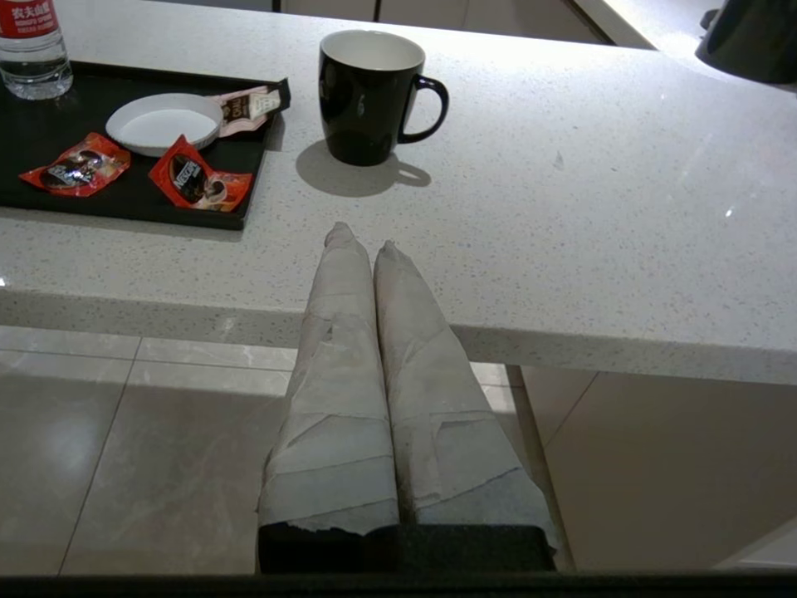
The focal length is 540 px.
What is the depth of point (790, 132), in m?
0.575
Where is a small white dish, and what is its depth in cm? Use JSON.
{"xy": [162, 117], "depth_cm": 46.2}
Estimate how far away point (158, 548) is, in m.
1.038
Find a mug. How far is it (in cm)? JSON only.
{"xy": [358, 77], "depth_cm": 39.9}
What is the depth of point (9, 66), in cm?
46.2
